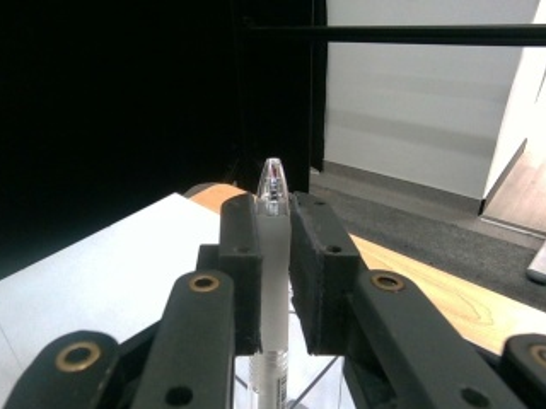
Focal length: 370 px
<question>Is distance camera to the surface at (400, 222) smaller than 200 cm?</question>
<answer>Yes</answer>
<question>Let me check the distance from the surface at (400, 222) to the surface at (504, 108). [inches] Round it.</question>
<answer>22 in</answer>
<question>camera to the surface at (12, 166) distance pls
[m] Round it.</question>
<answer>0.82 m</answer>
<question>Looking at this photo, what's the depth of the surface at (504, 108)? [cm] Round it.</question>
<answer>142 cm</answer>
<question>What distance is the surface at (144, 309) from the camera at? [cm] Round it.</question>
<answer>39 cm</answer>
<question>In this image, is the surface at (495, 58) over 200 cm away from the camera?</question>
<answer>No</answer>
